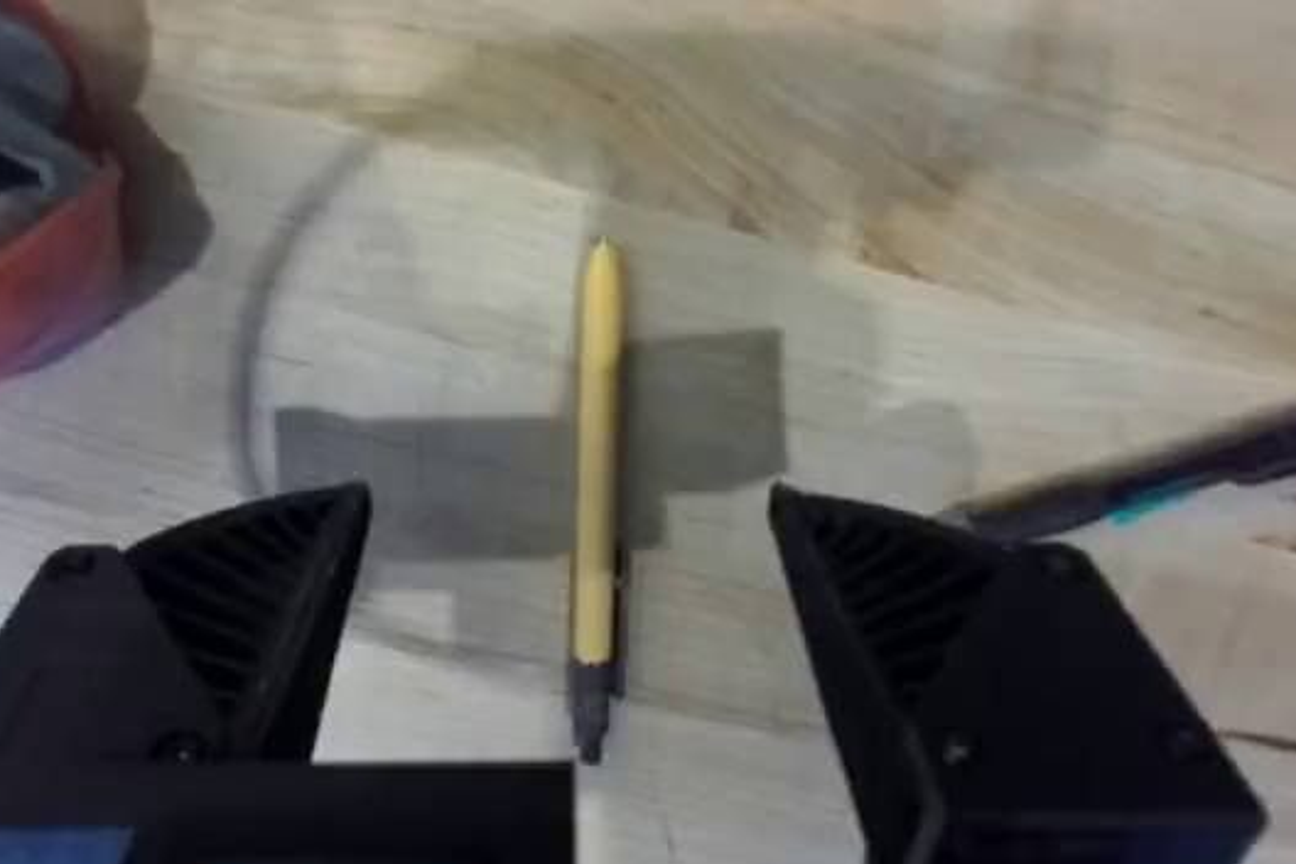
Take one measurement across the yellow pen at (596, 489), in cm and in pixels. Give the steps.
Real span ≈ 14.7 cm
Edges: (592, 762), (600, 241)
Span in the image = √((600 − 592)² + (762 − 241)²) = 521 px
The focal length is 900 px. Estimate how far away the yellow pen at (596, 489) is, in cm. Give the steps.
Distance from the camera = focal length × real span / span in the image = 900 × 14.7 / 521 = 25.4 cm
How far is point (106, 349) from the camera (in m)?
0.232
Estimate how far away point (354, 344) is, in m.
0.233
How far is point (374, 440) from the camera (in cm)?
24.0
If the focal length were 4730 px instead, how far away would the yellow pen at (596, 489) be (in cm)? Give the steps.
Distance from the camera = focal length × real span / span in the image = 4730 × 14.7 / 521 = 133.5 cm
